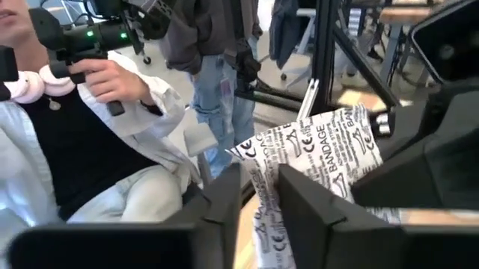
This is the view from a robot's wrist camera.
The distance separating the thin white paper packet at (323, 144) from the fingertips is 3 cm.
